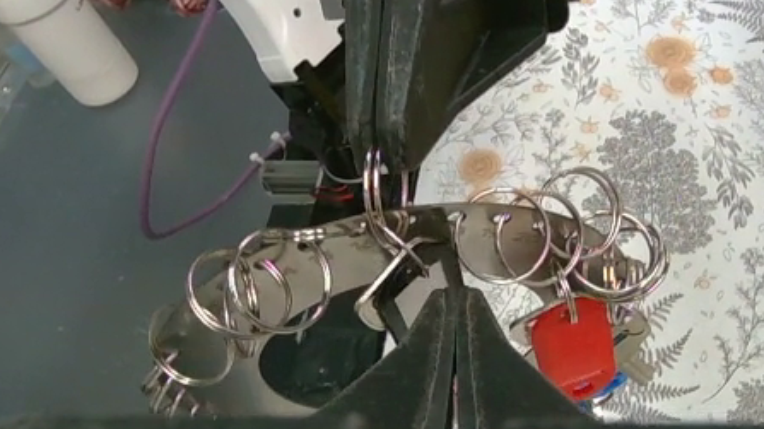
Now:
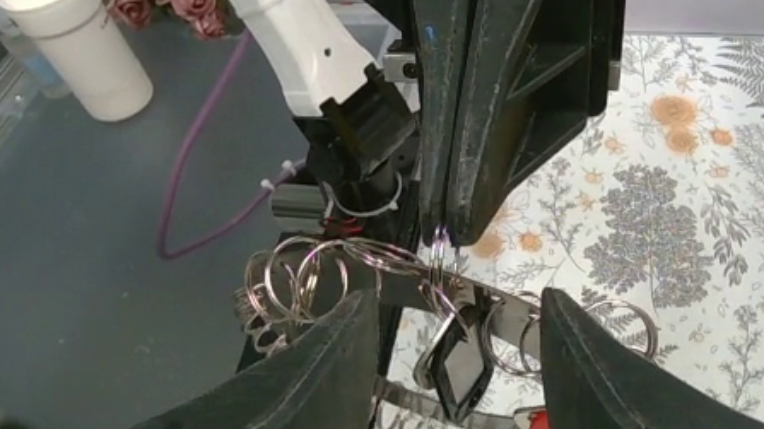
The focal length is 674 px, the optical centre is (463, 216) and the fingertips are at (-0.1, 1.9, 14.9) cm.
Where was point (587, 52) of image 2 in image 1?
out of view
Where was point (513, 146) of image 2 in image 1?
[461, 63]
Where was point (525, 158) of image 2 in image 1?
[475, 76]
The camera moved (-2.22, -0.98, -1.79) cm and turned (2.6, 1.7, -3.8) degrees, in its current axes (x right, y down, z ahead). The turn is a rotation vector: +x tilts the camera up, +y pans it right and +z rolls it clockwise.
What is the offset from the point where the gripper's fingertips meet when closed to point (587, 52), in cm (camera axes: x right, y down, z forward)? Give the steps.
Same point in image 1: out of view, so can't triangulate
Estimated depth ≈ 20.1 cm
Right of the camera = (x − centre x) × depth / focal length = (587 − 463) × 20.1 / 674 = 3.7 cm
Down from the camera = (y − centre y) × depth / focal length = (52 − 216) × 20.1 / 674 = -4.9 cm
Offset = (right, down, depth) − fingertips = (3.7, -4.9, 20.1) − (-0.1, 1.9, 14.9) = (3.8, -6.8, 5.2) cm
If I closed now, would that point be between the fingertips? no
